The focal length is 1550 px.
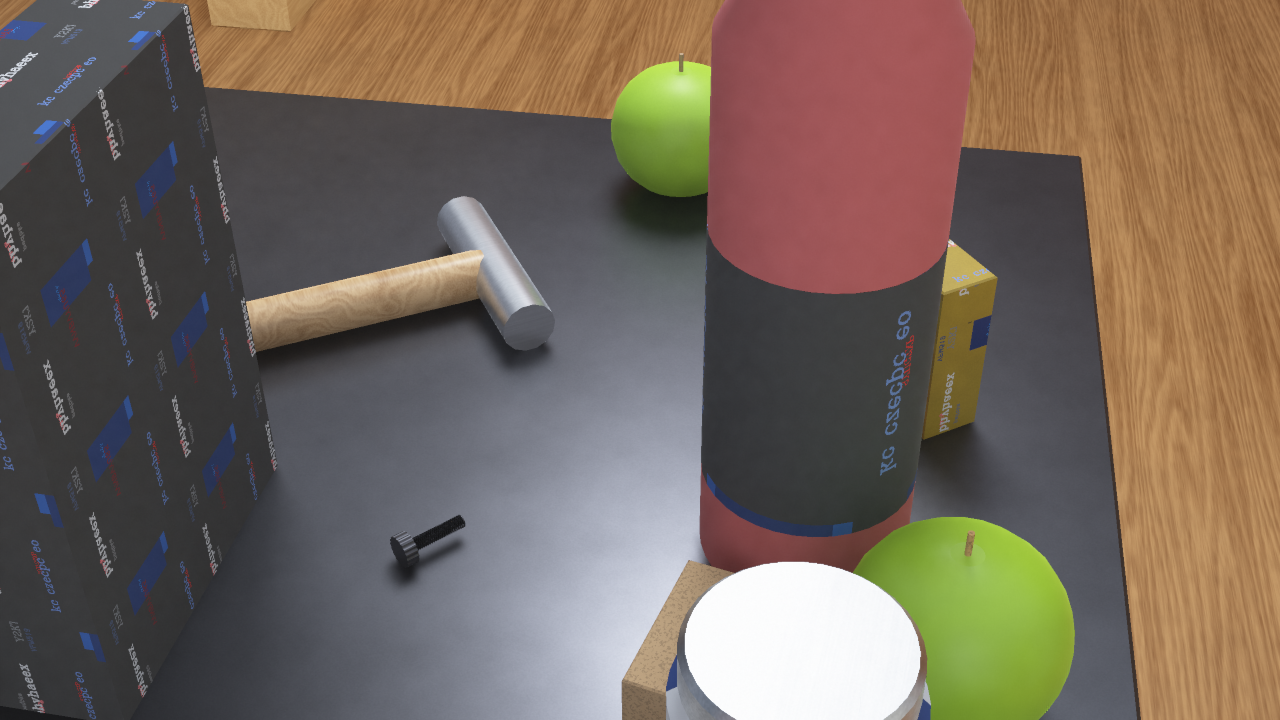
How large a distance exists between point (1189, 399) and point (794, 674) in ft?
4.678

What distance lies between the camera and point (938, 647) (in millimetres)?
525

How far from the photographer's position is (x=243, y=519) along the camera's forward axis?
0.665 m

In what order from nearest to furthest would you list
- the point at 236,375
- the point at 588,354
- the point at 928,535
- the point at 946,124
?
1. the point at 946,124
2. the point at 928,535
3. the point at 236,375
4. the point at 588,354

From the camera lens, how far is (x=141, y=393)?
0.561m

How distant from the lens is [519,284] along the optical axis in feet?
2.510

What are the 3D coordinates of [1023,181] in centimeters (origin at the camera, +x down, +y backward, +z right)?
(-10.3, -89.3, 22.1)

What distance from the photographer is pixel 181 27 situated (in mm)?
559

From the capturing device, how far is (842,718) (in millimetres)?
389

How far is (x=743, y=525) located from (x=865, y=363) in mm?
96

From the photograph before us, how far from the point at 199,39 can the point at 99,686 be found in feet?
6.685

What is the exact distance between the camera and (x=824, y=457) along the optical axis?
22.72 inches

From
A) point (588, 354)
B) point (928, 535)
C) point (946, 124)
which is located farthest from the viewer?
point (588, 354)

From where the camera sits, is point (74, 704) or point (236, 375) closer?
point (74, 704)

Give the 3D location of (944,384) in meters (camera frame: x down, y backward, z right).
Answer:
(0.011, -0.694, 0.136)

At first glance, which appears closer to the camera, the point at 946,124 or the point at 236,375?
the point at 946,124

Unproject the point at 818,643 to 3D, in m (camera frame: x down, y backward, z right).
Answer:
(0.075, -0.409, 0.047)

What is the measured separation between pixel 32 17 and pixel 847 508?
13.75 inches

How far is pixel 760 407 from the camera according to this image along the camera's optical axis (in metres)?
0.572

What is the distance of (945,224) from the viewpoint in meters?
0.542

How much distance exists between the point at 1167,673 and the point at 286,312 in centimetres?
96.1

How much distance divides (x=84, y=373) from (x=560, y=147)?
45.0 cm
